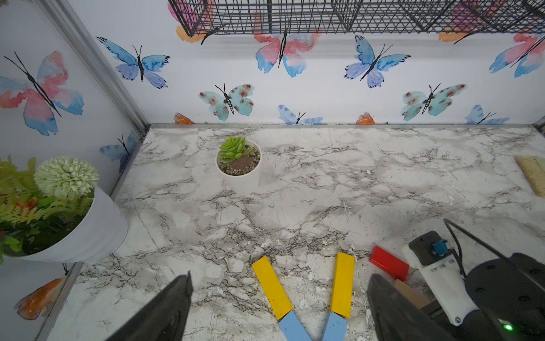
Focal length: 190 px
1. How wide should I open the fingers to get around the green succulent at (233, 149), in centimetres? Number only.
5.5
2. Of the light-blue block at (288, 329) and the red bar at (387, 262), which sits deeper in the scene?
red bar
